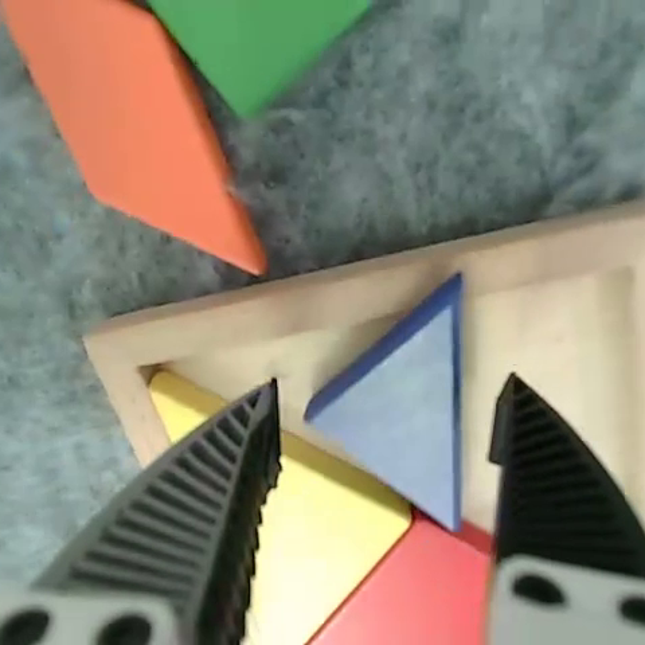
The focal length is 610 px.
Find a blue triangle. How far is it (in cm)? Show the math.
Position in the image: (406, 405)
Edge pixels: (311, 399), (460, 401)
Apparent size = √((460 - 311)² + (401 - 399)²) = 149 px
Physical size ≈ 3.3 cm
Distance = focal length × physical size / apparent size = 610 × 3.3 / 149 = 13.5 cm
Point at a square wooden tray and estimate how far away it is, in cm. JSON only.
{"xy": [561, 257], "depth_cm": 11.6}
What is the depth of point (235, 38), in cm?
10.4
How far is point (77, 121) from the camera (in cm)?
11.1
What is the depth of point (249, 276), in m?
0.130
